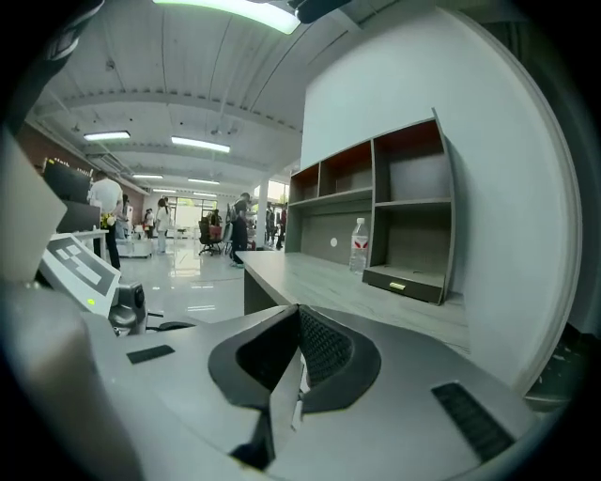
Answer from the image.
**Question:** Tell me how far it is between the point at (391, 254) and the point at (276, 223). Report lengths in centimeters.
**Answer:** 388 centimetres

**Question:** For this image, determine the depth of the point at (277, 190). Report lengths in centimeters.
**Answer:** 418 centimetres

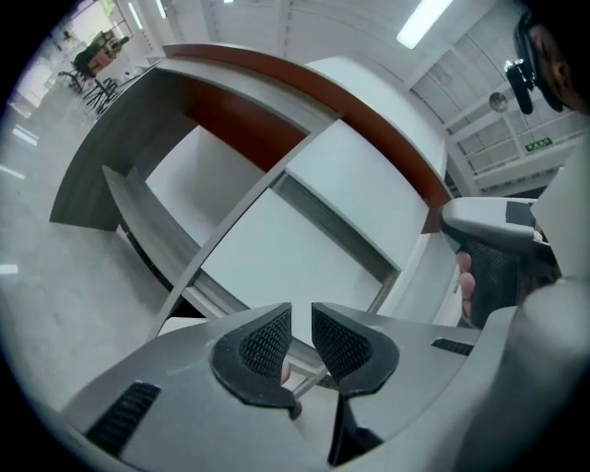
**Question:** Tell me how far it is between the point at (345, 340) and the point at (361, 192). Report lengths in centimeters.
**Answer:** 15 centimetres

**Question:** For this image, determine the depth of the point at (270, 229). Report lengths in centimeters.
**Answer:** 15 centimetres

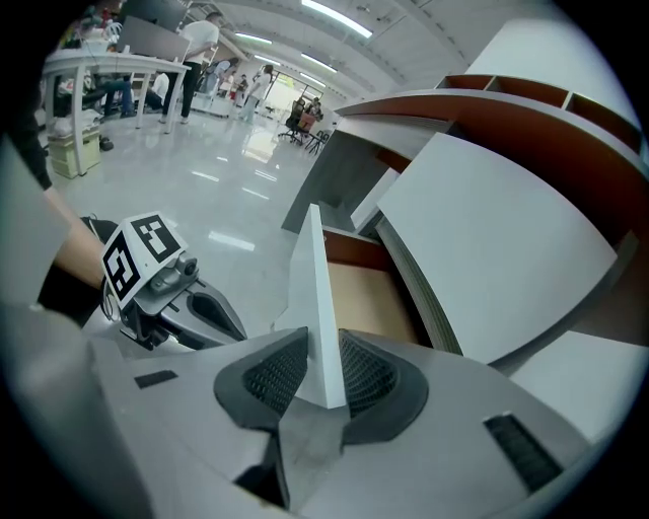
**Question:** Tell me how far it is between the point at (348, 129) and the point at (369, 224). Report lengths in centimeters.
**Answer:** 44 centimetres

**Question:** For this image, determine the depth of the point at (348, 129). Report lengths in centimeters.
**Answer:** 44 centimetres

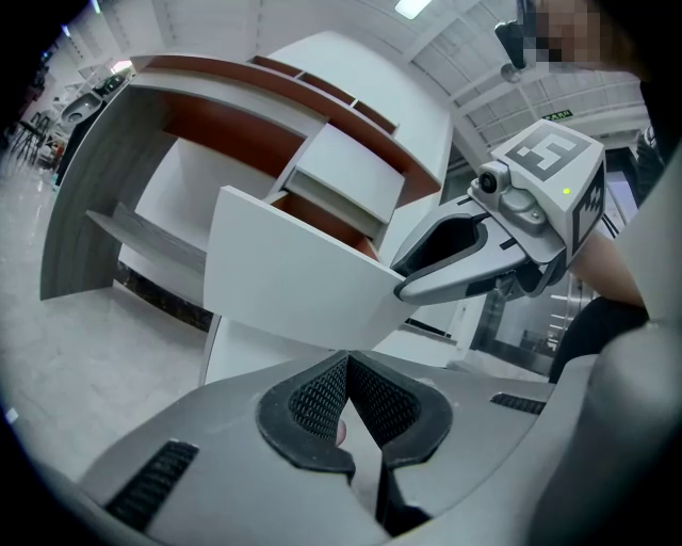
**Question:** Tell me how far it is between the point at (469, 167) and the point at (263, 303). Report lengths in centimeters.
**Answer:** 273 centimetres

**Question:** For this image, determine the depth of the point at (380, 363). Report lengths in centimeters.
**Answer:** 9 centimetres

